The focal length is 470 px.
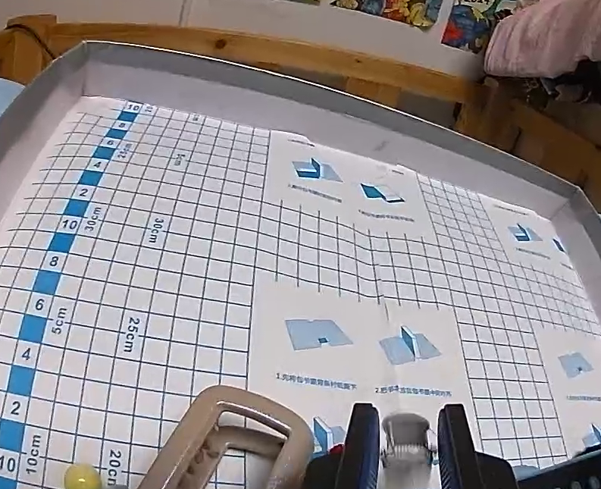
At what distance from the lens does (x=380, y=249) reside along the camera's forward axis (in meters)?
0.23

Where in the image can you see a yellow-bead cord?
(82,481)

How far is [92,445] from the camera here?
130 millimetres

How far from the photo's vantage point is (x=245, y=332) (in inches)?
6.87

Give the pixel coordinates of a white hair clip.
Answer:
(406, 443)

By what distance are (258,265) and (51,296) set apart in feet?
0.29

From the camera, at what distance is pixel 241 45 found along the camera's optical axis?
906 millimetres

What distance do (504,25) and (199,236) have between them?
91.1 cm

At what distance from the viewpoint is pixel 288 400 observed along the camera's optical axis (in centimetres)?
16.0

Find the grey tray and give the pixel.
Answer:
[302, 106]

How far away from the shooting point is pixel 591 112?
704 millimetres

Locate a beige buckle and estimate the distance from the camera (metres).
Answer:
[233, 455], 0.138 metres

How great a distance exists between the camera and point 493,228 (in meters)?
0.28

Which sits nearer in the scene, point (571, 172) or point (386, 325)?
point (386, 325)

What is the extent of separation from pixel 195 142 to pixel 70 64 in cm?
8.9

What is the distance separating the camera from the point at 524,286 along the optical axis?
0.25m

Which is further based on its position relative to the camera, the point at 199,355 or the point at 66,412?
the point at 199,355

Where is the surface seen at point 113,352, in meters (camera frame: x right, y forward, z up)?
(-0.068, 0.154, -0.035)

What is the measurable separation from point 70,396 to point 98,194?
94 millimetres

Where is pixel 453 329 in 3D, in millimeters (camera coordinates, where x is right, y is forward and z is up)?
(71, 208, -40)

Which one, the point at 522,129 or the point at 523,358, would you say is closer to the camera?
the point at 523,358
